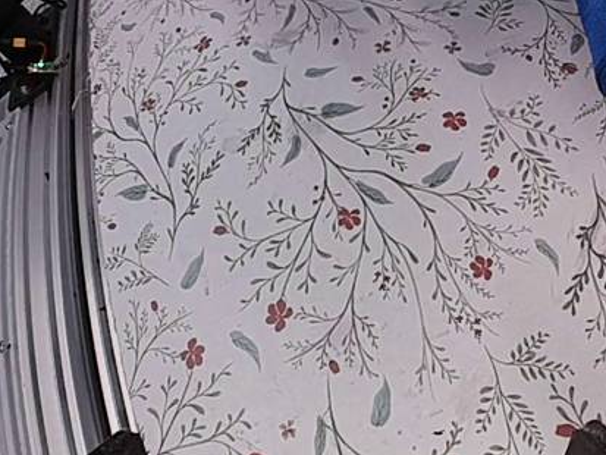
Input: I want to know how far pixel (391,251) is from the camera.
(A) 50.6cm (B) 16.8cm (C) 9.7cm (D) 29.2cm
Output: D
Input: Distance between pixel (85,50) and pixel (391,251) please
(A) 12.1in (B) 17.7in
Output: B
